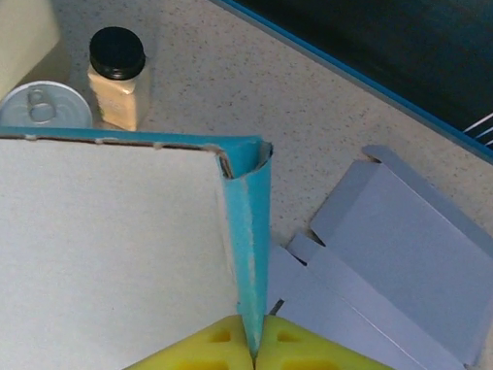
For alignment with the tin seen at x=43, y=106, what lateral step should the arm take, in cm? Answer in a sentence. The horizontal offset in the image from the tool tip to the tin seen at x=43, y=106 is 17.8 centimeters left.
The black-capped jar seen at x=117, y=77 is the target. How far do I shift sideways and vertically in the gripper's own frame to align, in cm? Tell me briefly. Go 10.9 centimeters left and 2.4 centimeters up.
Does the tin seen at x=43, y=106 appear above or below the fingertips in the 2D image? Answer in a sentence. In the 2D image, the tin seen at x=43, y=106 is above the fingertips.
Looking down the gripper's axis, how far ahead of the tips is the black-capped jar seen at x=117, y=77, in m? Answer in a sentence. In the gripper's forward direction, the gap from the tips to the black-capped jar seen at x=117, y=77 measures 0.248 meters.
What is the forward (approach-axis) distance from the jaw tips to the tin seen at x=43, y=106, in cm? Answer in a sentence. Along the tool axis, the tin seen at x=43, y=106 sits beyond the tool tip by 25.2 centimeters.
